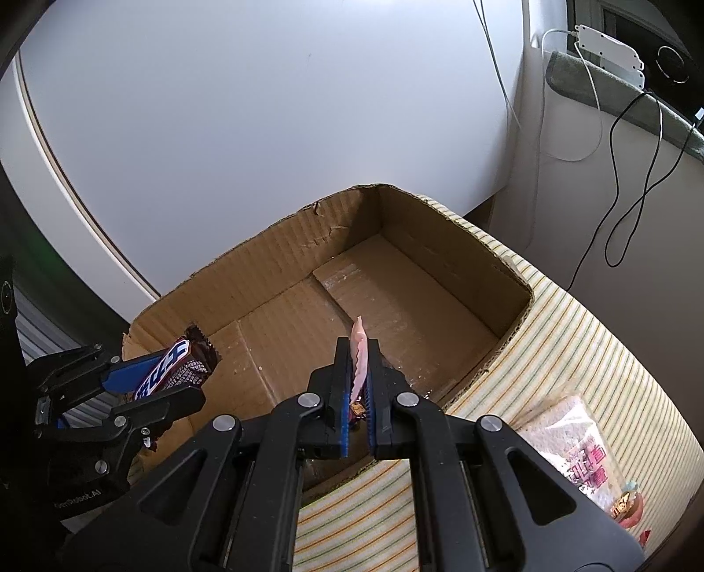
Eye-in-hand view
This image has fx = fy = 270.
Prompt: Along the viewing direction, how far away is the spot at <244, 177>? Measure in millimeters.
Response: Around 199mm

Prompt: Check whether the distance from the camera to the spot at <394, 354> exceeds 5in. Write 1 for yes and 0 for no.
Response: 1

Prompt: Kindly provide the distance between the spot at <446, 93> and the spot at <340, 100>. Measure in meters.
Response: Around 0.154m

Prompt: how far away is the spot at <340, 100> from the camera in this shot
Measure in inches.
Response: Around 8.0in

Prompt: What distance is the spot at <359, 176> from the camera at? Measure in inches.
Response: Around 10.7in

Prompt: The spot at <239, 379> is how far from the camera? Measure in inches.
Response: Around 7.4in

